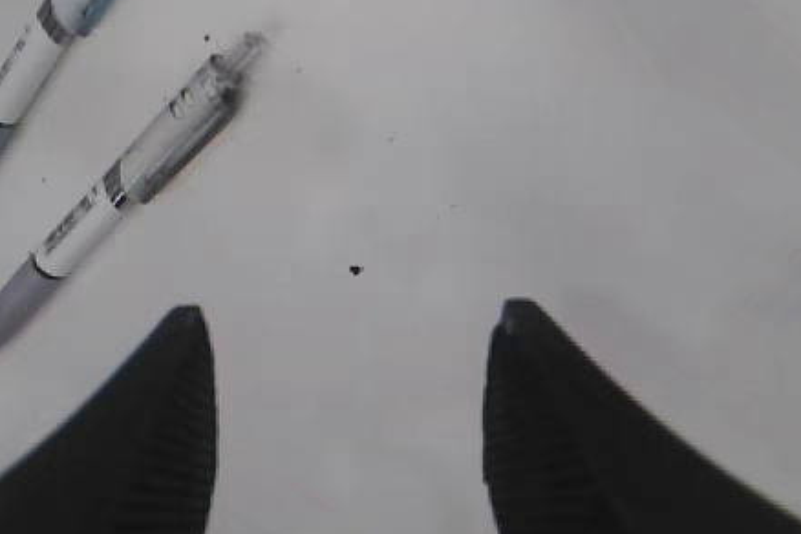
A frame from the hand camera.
Q1. Relative to the hand, does the grey pen at [200, 110] fall on the left or right?
A1. left

Q2. What distance separates the grey pen at [200, 110] from the camera? (Unit: m)
A2. 0.245

